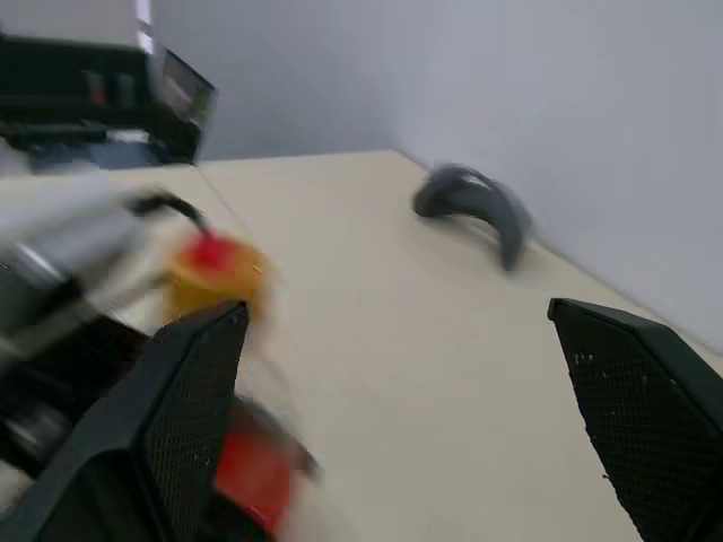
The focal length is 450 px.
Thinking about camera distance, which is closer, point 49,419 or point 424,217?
point 49,419

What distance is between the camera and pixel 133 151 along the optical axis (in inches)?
36.83

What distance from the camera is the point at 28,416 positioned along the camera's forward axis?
0.440 feet

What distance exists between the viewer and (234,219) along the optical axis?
0.543 m

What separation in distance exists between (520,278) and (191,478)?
0.538m

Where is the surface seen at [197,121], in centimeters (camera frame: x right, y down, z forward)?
(-29.3, -27.5, 82.0)

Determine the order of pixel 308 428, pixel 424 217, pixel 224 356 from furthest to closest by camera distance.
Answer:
pixel 424 217 → pixel 308 428 → pixel 224 356

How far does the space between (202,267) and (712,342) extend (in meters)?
0.584

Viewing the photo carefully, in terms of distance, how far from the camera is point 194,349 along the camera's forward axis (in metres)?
0.073

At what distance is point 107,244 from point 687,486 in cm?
14.0

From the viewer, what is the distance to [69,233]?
0.390 feet

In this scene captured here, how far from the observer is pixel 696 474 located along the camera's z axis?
0.061m

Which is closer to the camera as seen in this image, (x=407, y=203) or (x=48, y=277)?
(x=48, y=277)

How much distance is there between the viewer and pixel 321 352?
1.285 feet

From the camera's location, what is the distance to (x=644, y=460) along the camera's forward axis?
7.1 cm

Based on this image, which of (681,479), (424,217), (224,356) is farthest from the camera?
(424,217)

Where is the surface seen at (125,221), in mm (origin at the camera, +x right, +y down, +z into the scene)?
(-70, -15, 135)

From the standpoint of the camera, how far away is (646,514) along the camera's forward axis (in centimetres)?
7.0

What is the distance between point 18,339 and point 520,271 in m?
0.538

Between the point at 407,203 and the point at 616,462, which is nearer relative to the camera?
the point at 616,462

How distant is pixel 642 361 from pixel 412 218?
566 mm

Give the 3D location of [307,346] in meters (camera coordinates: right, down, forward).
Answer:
(-0.042, 0.068, 0.396)

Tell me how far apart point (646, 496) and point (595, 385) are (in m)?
0.020
